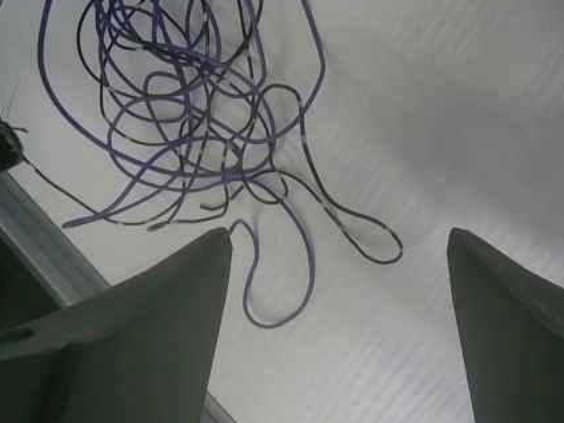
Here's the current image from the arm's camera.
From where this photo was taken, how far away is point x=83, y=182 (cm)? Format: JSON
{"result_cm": 31.1}
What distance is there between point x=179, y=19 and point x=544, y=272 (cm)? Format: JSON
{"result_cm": 19.4}
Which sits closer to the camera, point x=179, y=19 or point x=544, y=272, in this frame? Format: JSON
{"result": "point x=544, y=272"}
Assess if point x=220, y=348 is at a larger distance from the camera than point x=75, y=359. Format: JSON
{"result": true}
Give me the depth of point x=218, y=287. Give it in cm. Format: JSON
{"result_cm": 14.3}
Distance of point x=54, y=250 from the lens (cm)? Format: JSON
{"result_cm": 34.5}
